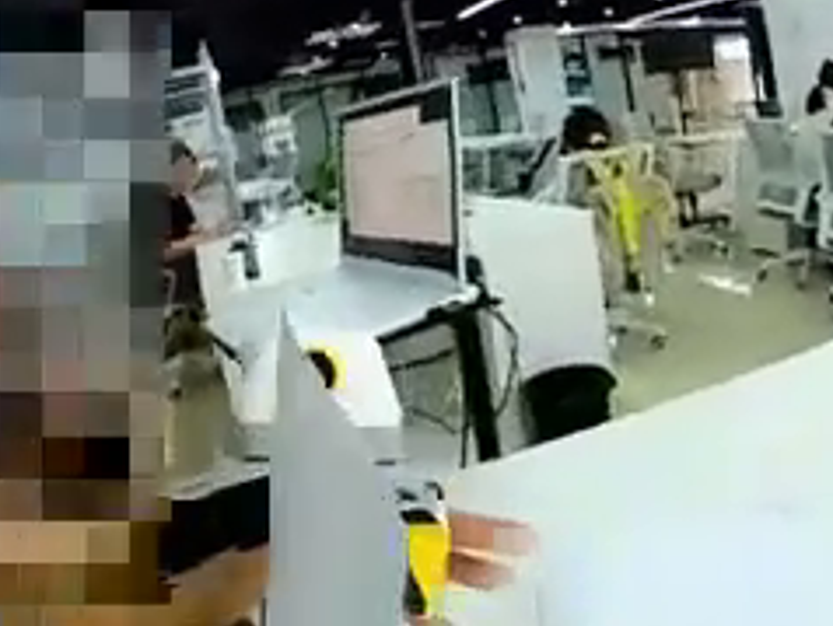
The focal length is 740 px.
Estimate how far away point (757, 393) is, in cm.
75.8
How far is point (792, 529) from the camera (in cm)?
51.3
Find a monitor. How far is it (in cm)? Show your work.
Location: (400, 176)
Endpoints: (400, 92), (400, 264)
Apparent span = 264 − 92 = 172 px
Real span ≈ 22.2 cm
Depth = focal length × real span / apparent span = 740 × 22.2 / 172 = 95.5 cm
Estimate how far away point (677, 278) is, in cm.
393.1
